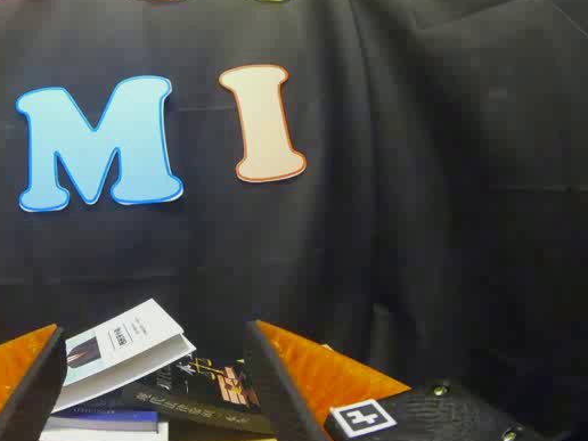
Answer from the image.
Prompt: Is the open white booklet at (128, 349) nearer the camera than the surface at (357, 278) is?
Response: yes

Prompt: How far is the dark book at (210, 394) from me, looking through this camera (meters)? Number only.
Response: 0.414

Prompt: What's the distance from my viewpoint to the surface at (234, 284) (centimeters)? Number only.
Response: 84.8

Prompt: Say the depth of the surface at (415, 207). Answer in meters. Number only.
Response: 0.938

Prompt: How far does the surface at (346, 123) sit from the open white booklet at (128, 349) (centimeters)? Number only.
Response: 85.2

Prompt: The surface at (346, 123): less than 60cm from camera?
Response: no

